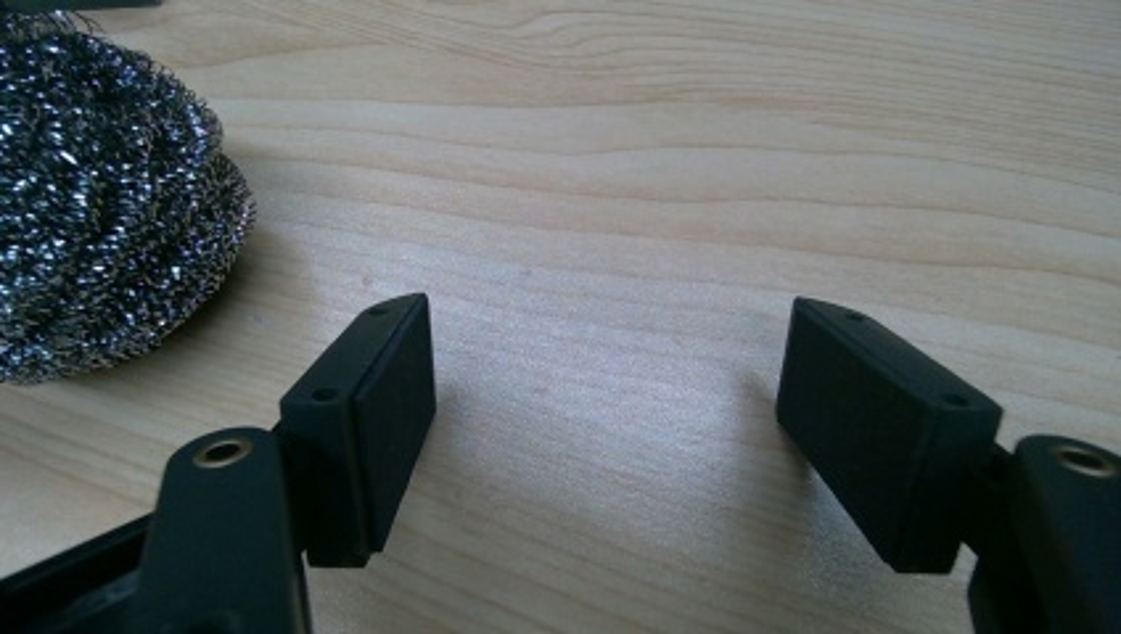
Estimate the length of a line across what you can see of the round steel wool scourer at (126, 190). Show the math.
True span ≈ 5.0 cm
Edge pixels: (126, 51), (126, 357)
Span in pixels = 357 - 51 = 306 px
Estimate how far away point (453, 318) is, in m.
0.115
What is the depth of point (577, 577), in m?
0.093
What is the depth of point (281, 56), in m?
0.153
